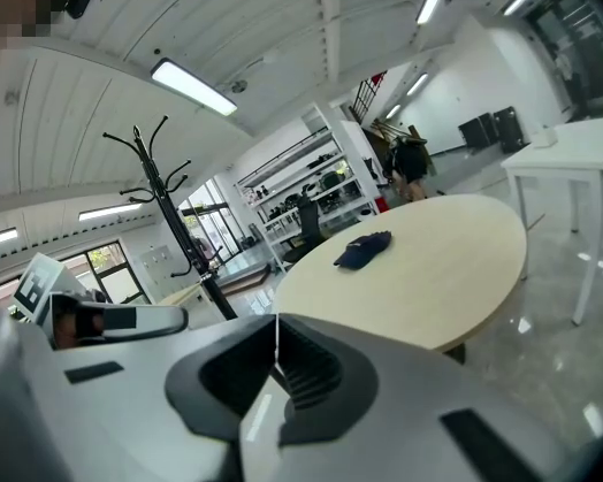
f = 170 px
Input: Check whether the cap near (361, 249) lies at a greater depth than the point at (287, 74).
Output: Nope
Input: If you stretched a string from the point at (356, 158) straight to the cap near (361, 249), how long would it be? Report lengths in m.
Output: 2.712m
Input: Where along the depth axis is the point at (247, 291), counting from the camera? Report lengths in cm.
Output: 330.4cm
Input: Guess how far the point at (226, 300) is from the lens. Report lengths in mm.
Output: 666mm
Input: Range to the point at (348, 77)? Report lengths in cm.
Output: 249.3cm
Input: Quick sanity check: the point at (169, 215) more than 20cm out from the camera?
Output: Yep
